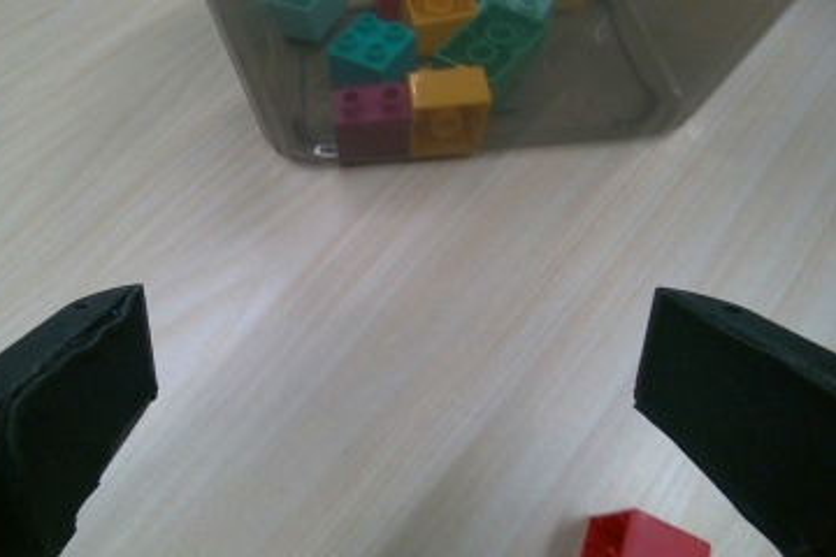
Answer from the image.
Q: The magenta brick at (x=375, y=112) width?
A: ~30 millimeters.
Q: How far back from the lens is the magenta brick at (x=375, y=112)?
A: ~200 millimeters.
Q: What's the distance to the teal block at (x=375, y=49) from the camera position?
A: ~172 millimeters.
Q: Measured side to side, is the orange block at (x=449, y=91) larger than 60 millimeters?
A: Nope.
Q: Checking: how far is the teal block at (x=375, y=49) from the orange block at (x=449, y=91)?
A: ~36 millimeters.
